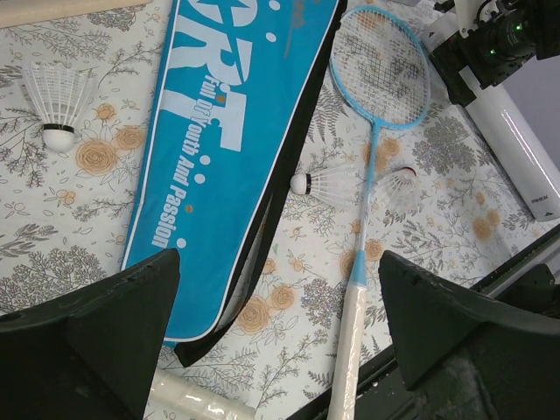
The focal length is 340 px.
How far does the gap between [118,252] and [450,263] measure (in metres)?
0.446

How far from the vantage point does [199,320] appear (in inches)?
12.98

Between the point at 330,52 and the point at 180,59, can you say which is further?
the point at 330,52

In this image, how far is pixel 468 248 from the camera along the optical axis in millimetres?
526

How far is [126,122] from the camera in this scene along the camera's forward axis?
0.383 metres

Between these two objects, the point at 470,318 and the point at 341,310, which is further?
the point at 341,310

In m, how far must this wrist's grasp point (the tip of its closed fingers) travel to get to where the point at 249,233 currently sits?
0.234

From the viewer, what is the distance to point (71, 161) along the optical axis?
13.77 inches

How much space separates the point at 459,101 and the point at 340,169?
24.3 cm

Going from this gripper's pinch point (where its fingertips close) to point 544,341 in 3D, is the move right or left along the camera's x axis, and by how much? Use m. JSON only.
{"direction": "right", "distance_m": 0.045}

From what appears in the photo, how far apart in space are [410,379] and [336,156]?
1.296ft

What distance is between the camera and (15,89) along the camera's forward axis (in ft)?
1.145

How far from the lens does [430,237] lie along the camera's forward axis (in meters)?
0.503

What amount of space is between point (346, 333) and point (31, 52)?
46.7 cm

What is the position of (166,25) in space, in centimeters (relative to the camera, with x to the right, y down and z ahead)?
(-14.8, -24.2, 43.7)

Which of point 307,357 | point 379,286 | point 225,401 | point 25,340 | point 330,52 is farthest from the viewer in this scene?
point 330,52

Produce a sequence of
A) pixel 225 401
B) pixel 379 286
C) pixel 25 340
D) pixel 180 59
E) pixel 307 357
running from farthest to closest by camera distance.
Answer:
1. pixel 379 286
2. pixel 180 59
3. pixel 307 357
4. pixel 225 401
5. pixel 25 340

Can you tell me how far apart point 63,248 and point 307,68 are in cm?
37.8

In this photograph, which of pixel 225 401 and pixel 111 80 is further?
pixel 111 80

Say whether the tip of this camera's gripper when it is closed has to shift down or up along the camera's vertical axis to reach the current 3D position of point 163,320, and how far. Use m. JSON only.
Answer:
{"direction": "down", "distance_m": 0.022}

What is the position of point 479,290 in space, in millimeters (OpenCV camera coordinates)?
(299, 116, 511)

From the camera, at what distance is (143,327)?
0.111 m

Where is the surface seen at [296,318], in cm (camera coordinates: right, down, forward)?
(1.7, 12.1, 39.2)

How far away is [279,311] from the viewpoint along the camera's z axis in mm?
387

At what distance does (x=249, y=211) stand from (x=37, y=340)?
325 millimetres

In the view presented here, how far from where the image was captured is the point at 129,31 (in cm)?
41.5

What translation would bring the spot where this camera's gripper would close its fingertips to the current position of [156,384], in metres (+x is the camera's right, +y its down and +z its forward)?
(-0.110, 0.134, 0.153)
